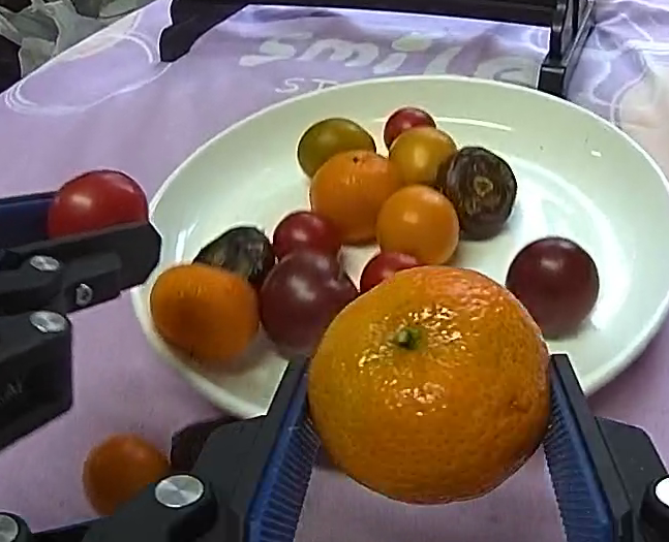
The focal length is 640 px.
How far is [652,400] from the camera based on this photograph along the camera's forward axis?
0.740 ft

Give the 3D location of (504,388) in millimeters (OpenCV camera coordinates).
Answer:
(26, 19, 97)

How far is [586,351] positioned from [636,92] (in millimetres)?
237

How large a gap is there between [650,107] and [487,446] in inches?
13.88

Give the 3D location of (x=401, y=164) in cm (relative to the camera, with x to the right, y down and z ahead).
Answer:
(3.3, -5.3, 31.2)

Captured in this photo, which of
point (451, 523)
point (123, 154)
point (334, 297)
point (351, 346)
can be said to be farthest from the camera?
point (123, 154)

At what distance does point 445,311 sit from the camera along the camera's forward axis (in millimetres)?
104

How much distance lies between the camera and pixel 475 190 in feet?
0.953

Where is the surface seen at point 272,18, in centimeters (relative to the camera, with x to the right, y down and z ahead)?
(-6.3, -23.5, 56.5)

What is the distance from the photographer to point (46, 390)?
0.341 feet

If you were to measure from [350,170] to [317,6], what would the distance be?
0.942ft

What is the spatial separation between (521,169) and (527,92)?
5.3 centimetres

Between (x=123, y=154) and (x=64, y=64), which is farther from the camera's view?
(x=64, y=64)

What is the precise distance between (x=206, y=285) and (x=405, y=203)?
95 mm

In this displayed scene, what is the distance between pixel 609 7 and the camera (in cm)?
48.1

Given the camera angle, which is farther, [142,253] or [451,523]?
[451,523]

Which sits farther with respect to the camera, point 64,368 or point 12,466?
point 12,466

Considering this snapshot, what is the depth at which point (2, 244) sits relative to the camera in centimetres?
16.6

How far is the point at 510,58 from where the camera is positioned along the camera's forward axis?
1.450 ft

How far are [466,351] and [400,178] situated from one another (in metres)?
0.212

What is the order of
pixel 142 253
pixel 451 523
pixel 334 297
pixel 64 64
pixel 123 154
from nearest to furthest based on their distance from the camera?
1. pixel 142 253
2. pixel 451 523
3. pixel 334 297
4. pixel 123 154
5. pixel 64 64

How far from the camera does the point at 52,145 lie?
437 millimetres

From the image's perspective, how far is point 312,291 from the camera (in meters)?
0.244
